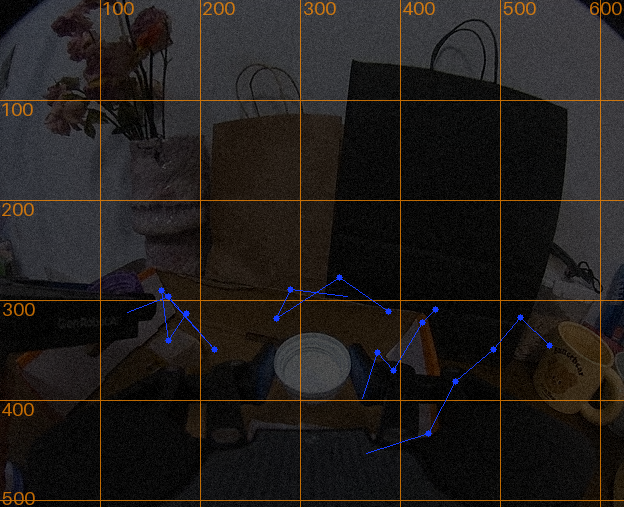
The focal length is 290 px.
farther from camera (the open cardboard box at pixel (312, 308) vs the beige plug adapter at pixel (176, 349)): The open cardboard box
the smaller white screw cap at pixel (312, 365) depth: 13.6cm
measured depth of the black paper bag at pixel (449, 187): 26.9cm
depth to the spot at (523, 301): 27.8cm
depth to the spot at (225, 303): 34.4cm
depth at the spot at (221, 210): 43.1cm
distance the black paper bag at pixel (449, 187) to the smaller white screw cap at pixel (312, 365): 23.9cm
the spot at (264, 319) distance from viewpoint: 33.9cm
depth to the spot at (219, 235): 45.0cm
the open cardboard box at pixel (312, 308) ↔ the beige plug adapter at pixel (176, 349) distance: 15.2cm
